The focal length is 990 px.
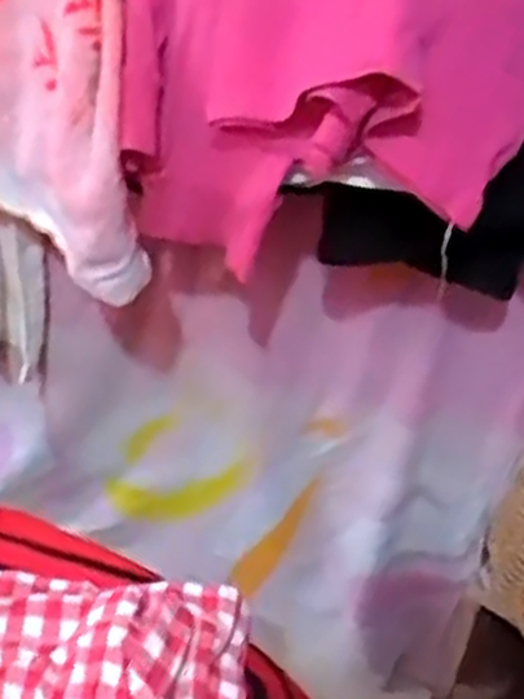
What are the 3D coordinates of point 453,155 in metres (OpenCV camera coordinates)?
(0.110, -0.112, 0.587)

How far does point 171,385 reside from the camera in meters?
0.906

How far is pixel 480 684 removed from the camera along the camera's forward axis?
1.012 metres

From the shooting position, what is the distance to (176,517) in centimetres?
103.2

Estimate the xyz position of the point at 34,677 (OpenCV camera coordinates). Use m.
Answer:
(-0.109, 0.157, 0.461)

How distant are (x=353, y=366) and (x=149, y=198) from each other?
10.88 inches

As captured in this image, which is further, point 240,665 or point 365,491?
point 365,491

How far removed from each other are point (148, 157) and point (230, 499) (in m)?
0.476

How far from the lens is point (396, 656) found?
3.359ft

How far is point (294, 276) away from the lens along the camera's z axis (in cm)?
78.1

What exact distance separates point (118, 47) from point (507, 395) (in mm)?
438

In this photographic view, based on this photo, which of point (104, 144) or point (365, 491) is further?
point (365, 491)

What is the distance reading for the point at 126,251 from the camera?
2.047 feet

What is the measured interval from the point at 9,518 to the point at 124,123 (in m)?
0.245

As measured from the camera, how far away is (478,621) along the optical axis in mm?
990

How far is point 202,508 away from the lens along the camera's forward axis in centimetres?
100.4

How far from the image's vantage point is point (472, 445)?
2.906ft

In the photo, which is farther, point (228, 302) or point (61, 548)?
point (228, 302)

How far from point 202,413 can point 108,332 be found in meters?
0.123

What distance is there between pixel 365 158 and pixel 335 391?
1.168ft

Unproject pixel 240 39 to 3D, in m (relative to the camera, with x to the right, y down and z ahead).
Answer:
(-0.013, -0.173, 0.559)

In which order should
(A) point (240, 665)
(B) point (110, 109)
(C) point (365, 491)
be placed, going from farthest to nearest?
(C) point (365, 491), (B) point (110, 109), (A) point (240, 665)

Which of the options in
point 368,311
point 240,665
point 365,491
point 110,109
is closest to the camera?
point 240,665
